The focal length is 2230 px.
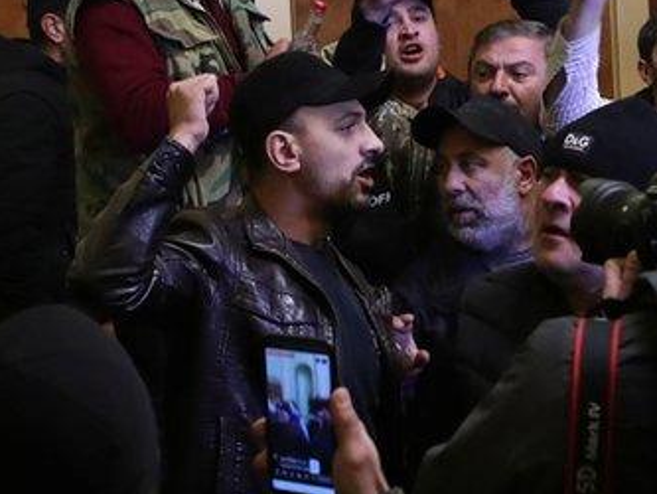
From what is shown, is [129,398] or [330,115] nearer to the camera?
[129,398]

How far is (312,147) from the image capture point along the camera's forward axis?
4163 millimetres

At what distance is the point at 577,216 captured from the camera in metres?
3.22

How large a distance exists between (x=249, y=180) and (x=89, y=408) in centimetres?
229

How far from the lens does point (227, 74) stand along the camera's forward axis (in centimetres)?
487

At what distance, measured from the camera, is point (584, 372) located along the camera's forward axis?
7.94 ft

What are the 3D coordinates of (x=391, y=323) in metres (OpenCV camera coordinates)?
(0.12, 0.14, 4.25)

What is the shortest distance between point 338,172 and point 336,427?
188cm

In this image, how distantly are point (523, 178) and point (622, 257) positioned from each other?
124 centimetres

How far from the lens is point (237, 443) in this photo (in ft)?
12.5

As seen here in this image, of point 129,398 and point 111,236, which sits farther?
point 111,236

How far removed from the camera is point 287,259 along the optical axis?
13.0 ft

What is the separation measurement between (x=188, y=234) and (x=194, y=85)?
14.0 inches

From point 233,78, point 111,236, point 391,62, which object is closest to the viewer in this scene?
point 111,236

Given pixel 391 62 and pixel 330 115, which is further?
pixel 391 62

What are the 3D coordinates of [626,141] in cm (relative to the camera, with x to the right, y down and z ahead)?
(58, -21, 434)

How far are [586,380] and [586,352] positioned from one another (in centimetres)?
3

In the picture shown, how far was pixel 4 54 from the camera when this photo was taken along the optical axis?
5.79 metres

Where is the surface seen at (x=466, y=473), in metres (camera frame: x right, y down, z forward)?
(0.16, 0.25, 2.51)

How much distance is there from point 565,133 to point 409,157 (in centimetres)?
94

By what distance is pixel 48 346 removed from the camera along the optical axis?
6.67 ft

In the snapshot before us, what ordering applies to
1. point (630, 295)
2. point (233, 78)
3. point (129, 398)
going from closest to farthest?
point (129, 398)
point (630, 295)
point (233, 78)

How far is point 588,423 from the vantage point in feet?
7.92
